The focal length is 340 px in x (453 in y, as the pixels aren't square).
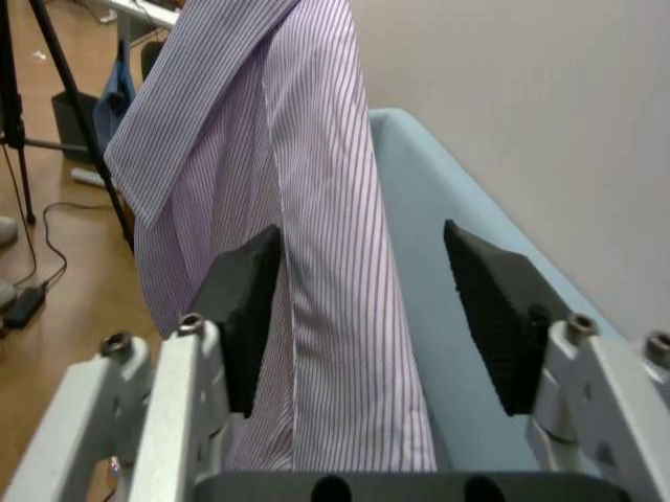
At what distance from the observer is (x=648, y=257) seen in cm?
55.3

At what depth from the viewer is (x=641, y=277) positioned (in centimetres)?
55.7

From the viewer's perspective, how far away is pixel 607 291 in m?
0.596

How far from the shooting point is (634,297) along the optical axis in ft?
1.833

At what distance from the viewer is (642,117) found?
0.600 meters

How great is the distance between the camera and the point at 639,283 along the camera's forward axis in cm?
55.6

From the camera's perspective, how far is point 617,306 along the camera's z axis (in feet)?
1.902

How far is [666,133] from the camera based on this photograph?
22.14 inches

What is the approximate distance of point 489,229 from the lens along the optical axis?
2.719 feet
